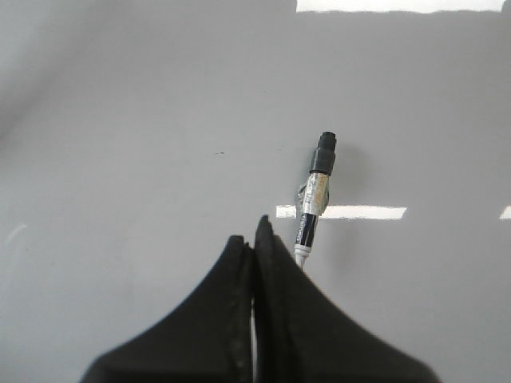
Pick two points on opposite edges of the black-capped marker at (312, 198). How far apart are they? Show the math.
Real size ≈ 2.8 cm
Opposite edges: (298, 197), (328, 201)
Size in pixels = √((328 − 298)² + (201 − 197)²) = 30 px
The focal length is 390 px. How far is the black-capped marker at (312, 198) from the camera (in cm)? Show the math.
Depth = focal length × real size / size in pixels = 390 × 2.8 / 30 = 36.4 cm
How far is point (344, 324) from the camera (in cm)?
7.3
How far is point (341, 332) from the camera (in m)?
0.069
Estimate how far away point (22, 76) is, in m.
0.389
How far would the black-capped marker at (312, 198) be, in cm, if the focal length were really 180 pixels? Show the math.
Depth = focal length × real size / size in pixels = 180 × 2.8 / 30 = 16.8 cm
